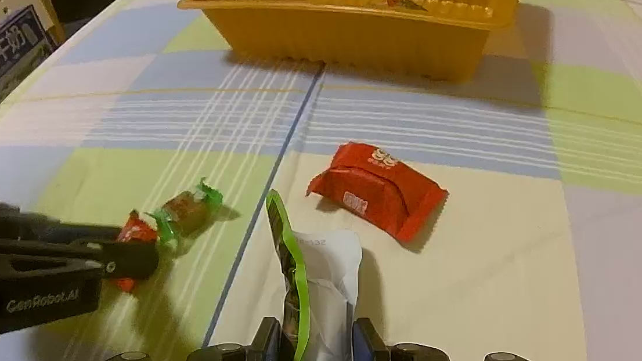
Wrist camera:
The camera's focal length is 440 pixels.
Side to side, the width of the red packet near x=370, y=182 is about 3.5 centimeters.
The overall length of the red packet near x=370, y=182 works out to 5.7 centimeters.
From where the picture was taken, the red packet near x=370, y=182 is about 21.5 centimeters away.
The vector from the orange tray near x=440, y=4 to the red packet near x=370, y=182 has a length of 29.8 centimeters.
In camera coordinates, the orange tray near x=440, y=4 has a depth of 40.2 centimeters.
